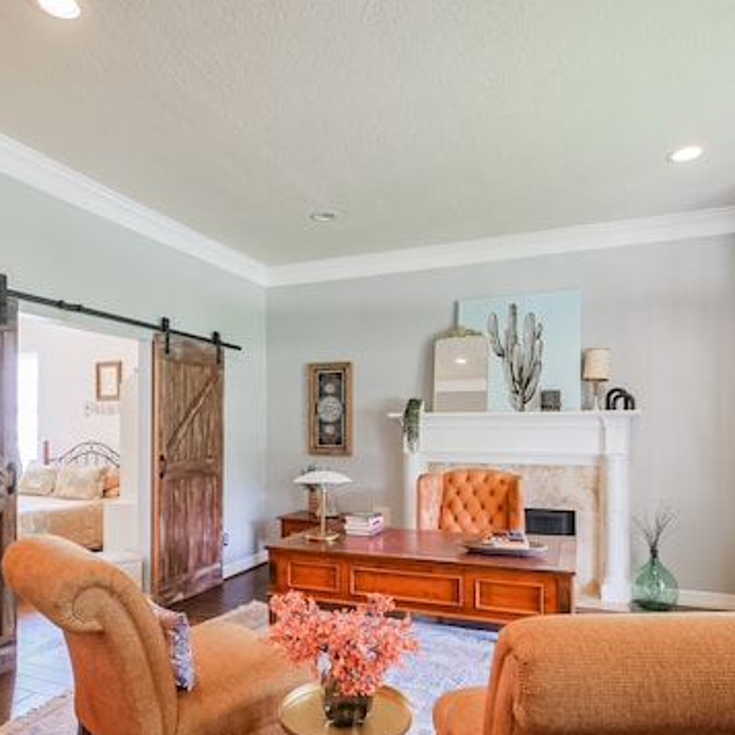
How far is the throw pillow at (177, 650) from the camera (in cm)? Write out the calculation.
Edge pixels: (160, 605), (187, 691)
True span ~ 29.4 cm
Apparent span = sqrt((187 - 160)**2 + (691 - 605)**2) = 90 px
Focal length ~ 580 px
Distance = focal length * true span / apparent span = 580 * 29.4 / 90 = 189.5 cm
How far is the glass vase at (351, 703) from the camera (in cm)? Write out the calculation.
Edge pixels: (335, 678), (335, 727)
True span ~ 14.1 cm
Apparent span = 727 - 678 = 49 px
Distance = focal length * true span / apparent span = 580 * 14.1 / 49 = 166.9 cm
